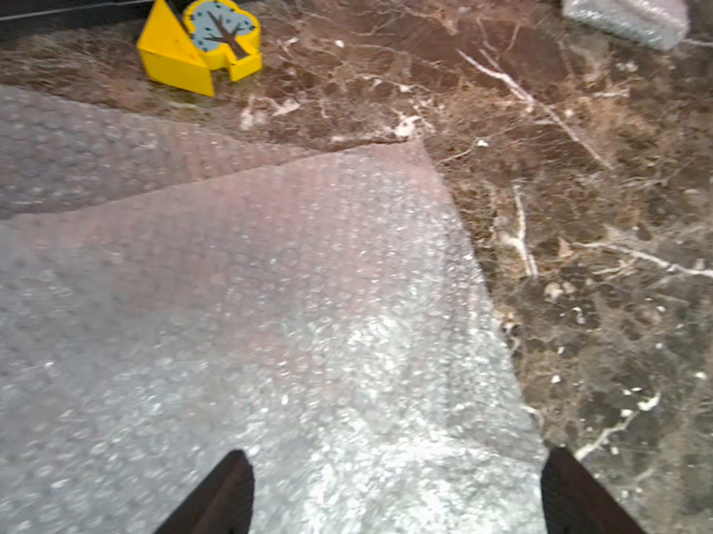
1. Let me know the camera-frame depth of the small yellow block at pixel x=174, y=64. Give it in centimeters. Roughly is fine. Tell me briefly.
Close to 26 cm.
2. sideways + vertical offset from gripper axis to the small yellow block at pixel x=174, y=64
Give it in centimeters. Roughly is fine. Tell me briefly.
Go 14 cm left and 6 cm up.
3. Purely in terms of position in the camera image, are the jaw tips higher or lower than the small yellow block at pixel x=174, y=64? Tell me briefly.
In the camera image, the jaw tips appear lower than the small yellow block at pixel x=174, y=64.
